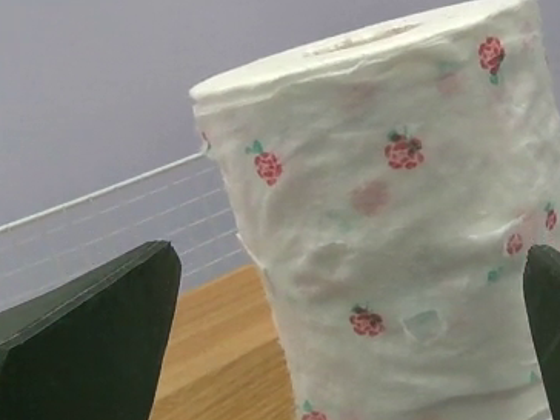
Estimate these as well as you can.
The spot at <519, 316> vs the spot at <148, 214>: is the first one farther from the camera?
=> nope
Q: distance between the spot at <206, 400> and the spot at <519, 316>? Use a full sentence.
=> The vector from the spot at <206, 400> to the spot at <519, 316> has a length of 13 cm.
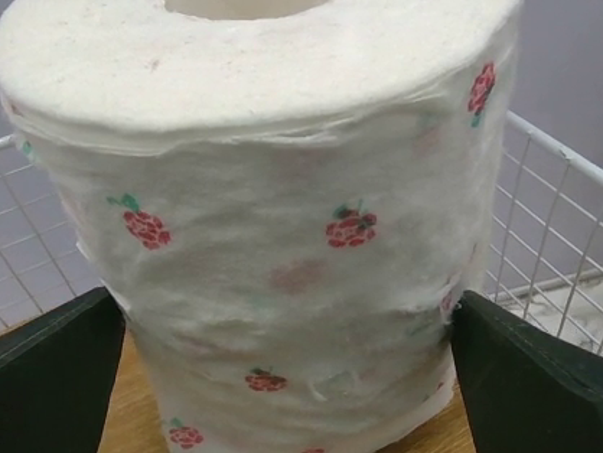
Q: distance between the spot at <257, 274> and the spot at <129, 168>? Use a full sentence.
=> The vector from the spot at <257, 274> to the spot at <129, 168> has a length of 3 cm.
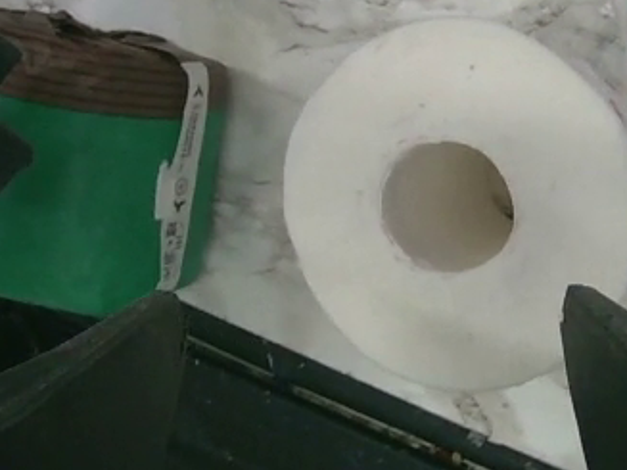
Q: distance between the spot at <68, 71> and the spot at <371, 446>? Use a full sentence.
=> The vector from the spot at <68, 71> to the spot at <371, 446> has a length of 22 cm.
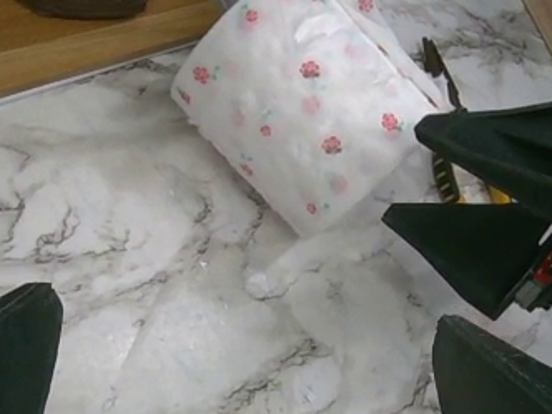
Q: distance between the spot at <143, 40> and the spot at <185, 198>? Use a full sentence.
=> The vector from the spot at <143, 40> to the spot at <185, 198> has a length of 10 cm.
